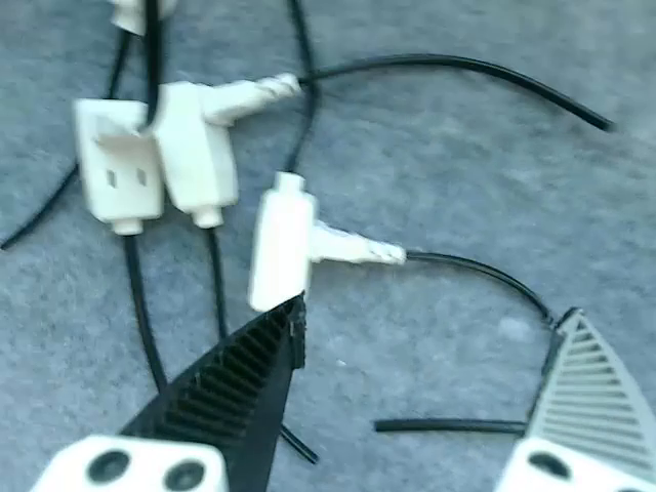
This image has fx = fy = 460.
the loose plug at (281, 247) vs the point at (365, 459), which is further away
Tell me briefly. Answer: Probably the point at (365, 459).
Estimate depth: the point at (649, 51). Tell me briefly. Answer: I'd say 7.3 inches.
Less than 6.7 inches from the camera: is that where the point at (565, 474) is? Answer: yes
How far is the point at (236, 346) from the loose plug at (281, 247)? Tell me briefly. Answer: Roughly 3.2 inches in a straight line.
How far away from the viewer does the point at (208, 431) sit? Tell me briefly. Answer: The point at (208, 431) sits about 3.4 inches away.
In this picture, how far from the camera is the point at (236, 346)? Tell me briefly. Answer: It's roughly 4.2 inches from the lens.
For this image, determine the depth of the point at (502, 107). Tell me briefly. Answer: It's about 7.7 inches away.
